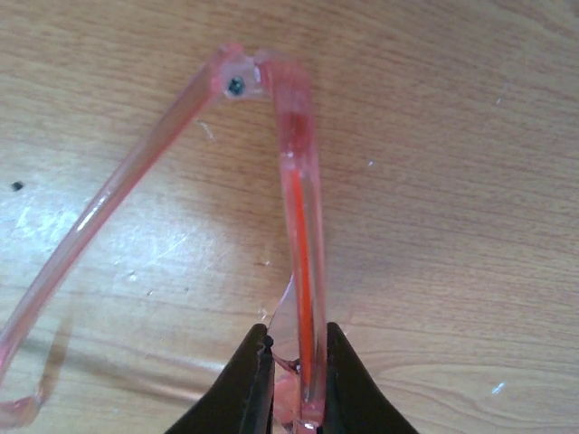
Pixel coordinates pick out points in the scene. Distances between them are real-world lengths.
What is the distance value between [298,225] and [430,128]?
0.132ft

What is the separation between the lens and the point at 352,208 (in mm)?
93

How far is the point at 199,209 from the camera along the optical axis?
90 millimetres

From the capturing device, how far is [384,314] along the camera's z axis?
11.3cm

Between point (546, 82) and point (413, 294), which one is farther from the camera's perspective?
point (413, 294)

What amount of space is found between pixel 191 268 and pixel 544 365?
5.30 inches

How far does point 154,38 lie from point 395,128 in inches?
2.22

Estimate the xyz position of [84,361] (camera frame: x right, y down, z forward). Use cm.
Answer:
(-6.6, 4.7, 11.3)

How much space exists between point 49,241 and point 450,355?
13.2 cm

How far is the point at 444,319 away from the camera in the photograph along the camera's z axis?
0.116 metres

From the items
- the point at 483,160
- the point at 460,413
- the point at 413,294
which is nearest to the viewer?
the point at 483,160

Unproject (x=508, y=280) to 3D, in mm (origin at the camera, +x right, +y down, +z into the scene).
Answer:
(69, 21, 110)

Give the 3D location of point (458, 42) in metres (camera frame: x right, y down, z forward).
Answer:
(0.036, -0.037, 0.076)

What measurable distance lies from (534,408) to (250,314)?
0.424 ft

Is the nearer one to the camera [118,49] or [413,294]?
[118,49]

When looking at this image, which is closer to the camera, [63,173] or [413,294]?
[63,173]

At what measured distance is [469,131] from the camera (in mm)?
86

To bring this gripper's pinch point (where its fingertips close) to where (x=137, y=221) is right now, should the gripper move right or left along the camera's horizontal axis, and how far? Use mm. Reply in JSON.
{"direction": "left", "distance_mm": 41}

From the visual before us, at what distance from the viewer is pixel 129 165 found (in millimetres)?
83

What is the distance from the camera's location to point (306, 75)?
7.6cm

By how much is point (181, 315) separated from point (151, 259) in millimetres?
21

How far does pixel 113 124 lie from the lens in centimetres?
7.9

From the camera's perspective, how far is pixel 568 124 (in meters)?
0.086

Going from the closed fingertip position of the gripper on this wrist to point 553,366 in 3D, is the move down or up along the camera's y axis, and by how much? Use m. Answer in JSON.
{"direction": "down", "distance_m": 0.025}

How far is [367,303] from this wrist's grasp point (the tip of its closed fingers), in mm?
28

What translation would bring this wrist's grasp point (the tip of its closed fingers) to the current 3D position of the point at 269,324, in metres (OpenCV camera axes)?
(-0.008, 0.002, 0.016)

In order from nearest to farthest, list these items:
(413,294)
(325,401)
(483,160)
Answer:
(325,401) → (483,160) → (413,294)
